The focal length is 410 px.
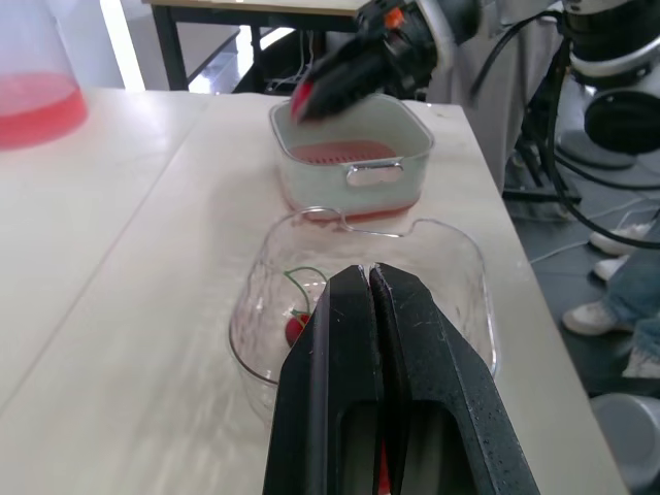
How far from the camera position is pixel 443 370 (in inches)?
2.41

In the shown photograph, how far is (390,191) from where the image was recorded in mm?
401

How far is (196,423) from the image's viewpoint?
0.831 feet

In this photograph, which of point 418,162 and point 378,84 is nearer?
point 378,84

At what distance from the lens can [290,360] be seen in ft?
0.218

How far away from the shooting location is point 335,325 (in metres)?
0.069

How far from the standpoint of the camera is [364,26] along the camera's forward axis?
27.4 cm

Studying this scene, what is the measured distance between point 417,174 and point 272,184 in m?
0.160

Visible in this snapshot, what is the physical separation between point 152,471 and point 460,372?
0.237 m

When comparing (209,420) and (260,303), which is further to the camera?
(260,303)

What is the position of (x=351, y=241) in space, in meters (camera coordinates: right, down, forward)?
(0.019, -0.006, 0.378)

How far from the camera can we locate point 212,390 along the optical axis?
0.269 m

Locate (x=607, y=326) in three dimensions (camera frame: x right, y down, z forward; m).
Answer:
(0.799, 0.226, 1.157)

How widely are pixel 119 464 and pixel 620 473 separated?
11.69 inches

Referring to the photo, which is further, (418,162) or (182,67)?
(182,67)

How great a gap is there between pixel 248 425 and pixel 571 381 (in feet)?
0.736

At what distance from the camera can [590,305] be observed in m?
1.199
